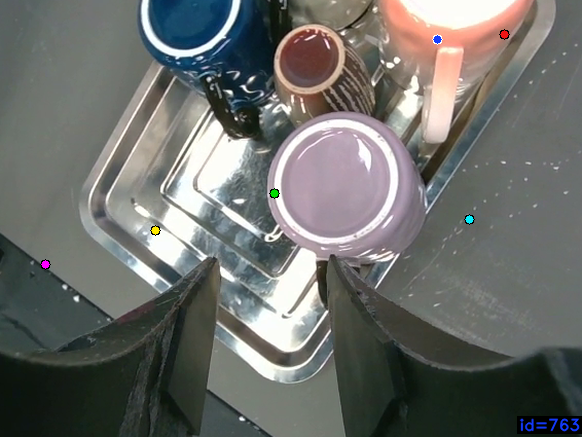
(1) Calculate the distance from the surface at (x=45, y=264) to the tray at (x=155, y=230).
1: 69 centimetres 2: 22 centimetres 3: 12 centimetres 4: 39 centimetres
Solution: 3
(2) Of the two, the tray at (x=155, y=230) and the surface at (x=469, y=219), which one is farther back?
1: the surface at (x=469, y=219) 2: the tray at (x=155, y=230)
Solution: 2
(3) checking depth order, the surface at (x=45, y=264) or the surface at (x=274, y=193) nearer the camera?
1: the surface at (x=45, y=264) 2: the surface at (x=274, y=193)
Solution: 2
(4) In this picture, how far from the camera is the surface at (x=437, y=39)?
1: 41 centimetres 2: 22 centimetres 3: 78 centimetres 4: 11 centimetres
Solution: 2
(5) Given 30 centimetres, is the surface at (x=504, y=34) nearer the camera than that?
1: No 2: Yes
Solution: 2
